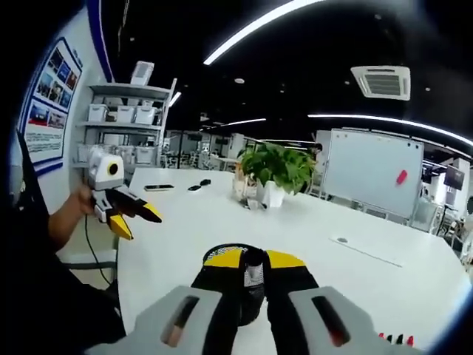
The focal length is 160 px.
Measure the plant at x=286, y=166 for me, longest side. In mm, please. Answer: 356 millimetres
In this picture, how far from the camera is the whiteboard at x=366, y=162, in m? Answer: 1.007 metres
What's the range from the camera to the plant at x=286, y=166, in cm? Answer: 64.1 centimetres
